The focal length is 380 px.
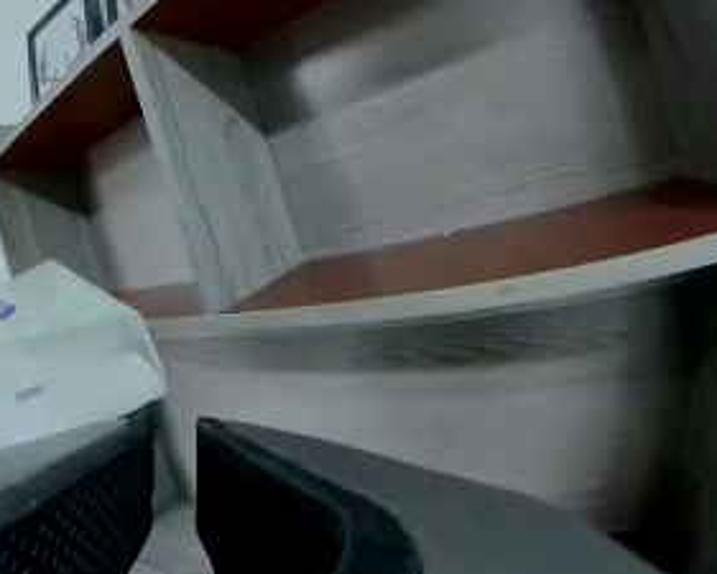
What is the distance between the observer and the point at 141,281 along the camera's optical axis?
0.43 meters

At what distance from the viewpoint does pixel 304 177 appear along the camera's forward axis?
12.92 inches

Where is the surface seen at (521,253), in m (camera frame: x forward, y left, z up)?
(0.209, -0.083, 0.015)

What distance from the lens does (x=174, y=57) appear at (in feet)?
0.73

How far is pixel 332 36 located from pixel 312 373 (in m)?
0.30

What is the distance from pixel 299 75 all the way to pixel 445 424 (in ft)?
1.07

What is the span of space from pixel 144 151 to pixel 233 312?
268mm

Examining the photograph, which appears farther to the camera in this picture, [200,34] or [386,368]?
[386,368]

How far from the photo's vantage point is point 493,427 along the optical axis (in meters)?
0.35

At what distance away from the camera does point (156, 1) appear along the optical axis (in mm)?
173

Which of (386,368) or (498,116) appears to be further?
(386,368)

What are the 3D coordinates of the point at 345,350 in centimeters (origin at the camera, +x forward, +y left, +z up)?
(36.8, 1.0, -5.8)

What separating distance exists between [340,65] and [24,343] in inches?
11.77

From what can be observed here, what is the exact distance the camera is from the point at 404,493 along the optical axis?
8.2 cm

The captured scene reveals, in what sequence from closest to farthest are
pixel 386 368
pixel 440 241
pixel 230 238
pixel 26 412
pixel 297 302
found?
pixel 26 412, pixel 297 302, pixel 230 238, pixel 440 241, pixel 386 368

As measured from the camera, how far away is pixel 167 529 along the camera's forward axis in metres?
0.46

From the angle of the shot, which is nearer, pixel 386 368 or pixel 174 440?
pixel 386 368

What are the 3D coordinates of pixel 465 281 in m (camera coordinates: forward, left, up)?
(0.192, -0.050, 0.002)

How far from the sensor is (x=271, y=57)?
0.979 feet

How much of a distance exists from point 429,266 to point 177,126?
180 mm

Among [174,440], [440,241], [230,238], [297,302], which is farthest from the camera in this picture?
[174,440]

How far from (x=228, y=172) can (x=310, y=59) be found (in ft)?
0.40

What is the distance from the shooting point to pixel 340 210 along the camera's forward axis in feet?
1.08
